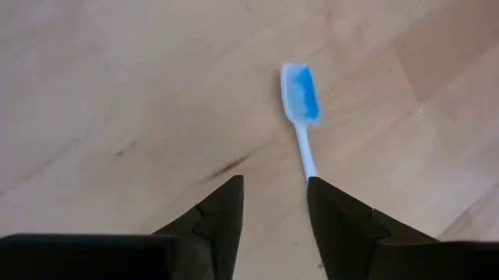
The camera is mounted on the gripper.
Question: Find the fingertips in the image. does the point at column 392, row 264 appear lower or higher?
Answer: The point at column 392, row 264 is lower in the image.

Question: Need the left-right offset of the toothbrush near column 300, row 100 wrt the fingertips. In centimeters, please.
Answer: 1.6 centimeters to the right.

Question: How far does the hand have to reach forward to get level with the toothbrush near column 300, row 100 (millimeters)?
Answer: About 40 millimeters, forward only.

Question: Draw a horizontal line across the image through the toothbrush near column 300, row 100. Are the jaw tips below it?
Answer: Yes.

